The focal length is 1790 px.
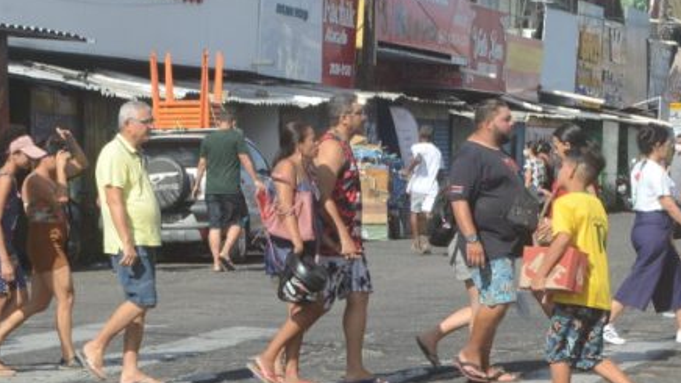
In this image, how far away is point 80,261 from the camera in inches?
890

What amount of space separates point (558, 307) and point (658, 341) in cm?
489

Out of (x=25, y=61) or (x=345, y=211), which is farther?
(x=25, y=61)

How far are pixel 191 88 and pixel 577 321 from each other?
18.0 metres

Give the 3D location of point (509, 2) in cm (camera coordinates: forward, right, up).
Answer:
(5086, 480, 536)

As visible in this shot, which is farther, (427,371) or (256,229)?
(256,229)

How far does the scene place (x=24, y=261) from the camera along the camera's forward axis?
21.1m

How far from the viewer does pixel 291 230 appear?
10.4m

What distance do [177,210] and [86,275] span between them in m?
1.63

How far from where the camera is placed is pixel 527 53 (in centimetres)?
4809

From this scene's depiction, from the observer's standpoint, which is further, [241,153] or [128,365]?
[241,153]

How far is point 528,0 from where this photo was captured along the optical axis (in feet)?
171

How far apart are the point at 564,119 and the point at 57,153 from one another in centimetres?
3016

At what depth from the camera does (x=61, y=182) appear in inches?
478

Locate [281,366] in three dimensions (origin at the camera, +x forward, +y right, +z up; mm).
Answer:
(11370, -371, -1106)

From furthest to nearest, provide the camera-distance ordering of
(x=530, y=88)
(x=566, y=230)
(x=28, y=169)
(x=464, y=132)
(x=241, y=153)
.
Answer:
(x=530, y=88)
(x=464, y=132)
(x=241, y=153)
(x=28, y=169)
(x=566, y=230)

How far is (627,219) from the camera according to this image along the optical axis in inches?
1581

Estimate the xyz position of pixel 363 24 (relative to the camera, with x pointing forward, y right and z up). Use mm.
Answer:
(36260, 459, 3381)

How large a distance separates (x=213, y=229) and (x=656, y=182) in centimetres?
804

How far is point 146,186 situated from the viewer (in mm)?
10720

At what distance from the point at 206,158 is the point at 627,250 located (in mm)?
8479

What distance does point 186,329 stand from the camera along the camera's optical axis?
1441cm

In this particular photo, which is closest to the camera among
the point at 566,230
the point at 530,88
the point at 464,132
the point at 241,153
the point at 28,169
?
the point at 566,230
